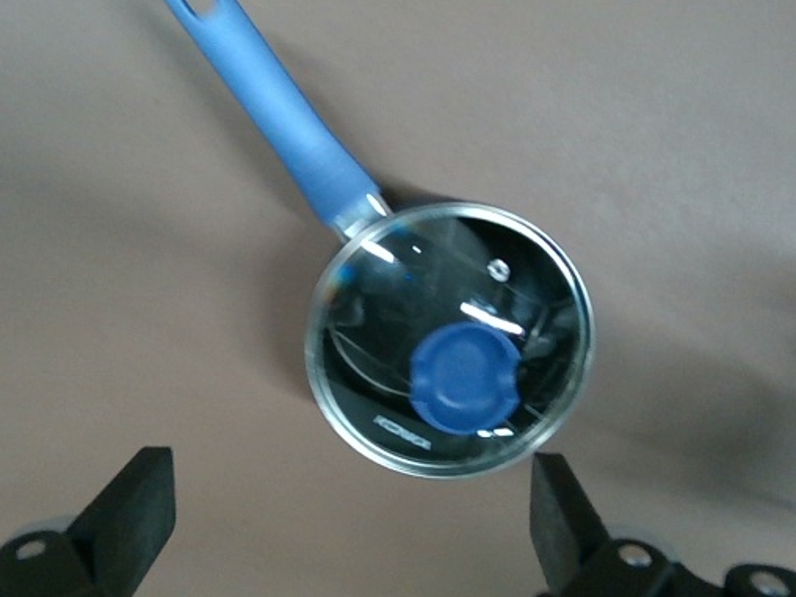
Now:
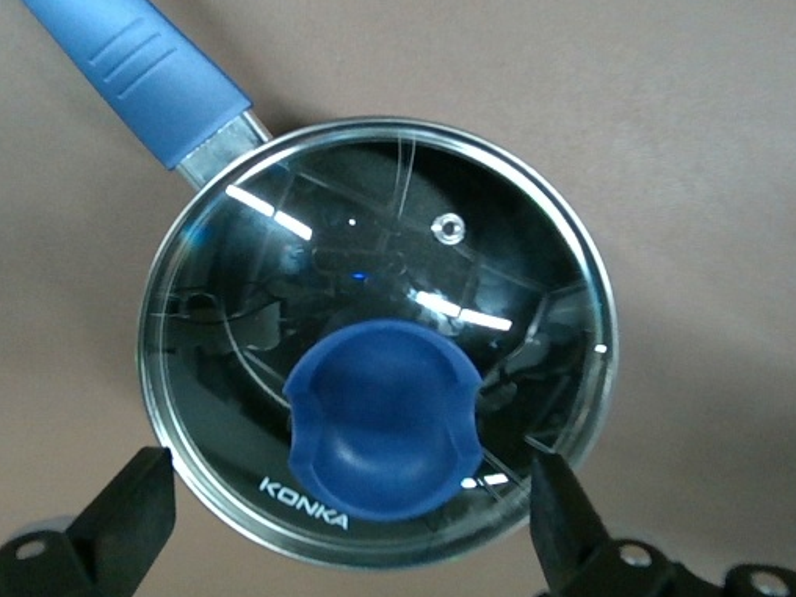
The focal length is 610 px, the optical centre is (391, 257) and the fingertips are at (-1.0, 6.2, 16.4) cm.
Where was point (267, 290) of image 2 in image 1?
[386, 305]
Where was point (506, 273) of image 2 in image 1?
[529, 296]
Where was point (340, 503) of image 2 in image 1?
[438, 424]
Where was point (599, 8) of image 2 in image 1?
[586, 117]
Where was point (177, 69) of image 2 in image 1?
[341, 169]
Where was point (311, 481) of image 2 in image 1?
[422, 411]
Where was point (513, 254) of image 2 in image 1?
[532, 284]
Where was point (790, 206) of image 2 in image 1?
[712, 252]
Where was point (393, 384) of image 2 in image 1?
[470, 358]
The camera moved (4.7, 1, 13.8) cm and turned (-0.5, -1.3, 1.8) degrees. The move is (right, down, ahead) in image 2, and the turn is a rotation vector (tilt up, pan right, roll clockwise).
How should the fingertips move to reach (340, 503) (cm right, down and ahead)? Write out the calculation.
Same point in image 1: (438, 424)
Lens distortion: small
With the camera's turn undone = (438, 424) rotated by (0.5, 1.3, -1.8) degrees = (457, 417)
Disparity in x = 457 - 340 = 117 px
Pixels from centre = 457 - 391 = 66 px
Depth = (focal length · move right - pixels from centre · move ahead) / disparity = (610 · 4.7 - 66 · 13.8) / 117 = (2867 - 910.8) / 117 = 1956.2 / 117 = 16.7 cm
Right of the camera = (x - centre x) · depth / focal length = (340 - 391) · 16.7 / 610 = -1.4 cm
Down from the camera = (y - centre y) · depth / focal length = (503 - 257) · 16.7 / 610 = 6.7 cm
From the fingertips = (right, down, depth) - fingertips = (-1.4, 6.7, 16.7) - (-1.0, 6.2, 16.4) = (-0.4, 0.5, 0.3) cm
Between the fingers? yes
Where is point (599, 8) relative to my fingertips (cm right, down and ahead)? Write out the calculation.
Same point in image 1: (586, 117)
Lens distortion: small
With the camera's turn undone = (586, 117) rotated by (0.5, 1.3, -1.8) degrees = (597, 104)
Disparity in y = 104 - 8 = 96 px
Pixels from centre = 104 - 257 = -153 px
Depth = (focal length · move down - pixels from centre · move ahead) / disparity = (610 · 1 - (-153) · 13.8) / 96 = (610 - (-2111.4)) / 96 = 2721.4 / 96 = 28.3 cm
Right of the camera ≈ 9.7 cm
Down from the camera ≈ -11.7 cm
From the fingertips = (right, down, depth) - fingertips = (9.7, -11.7, 28.3) - (-1.0, 6.2, 16.4) = (10.7, -17.9, 11.9) cm
Between the fingers? no
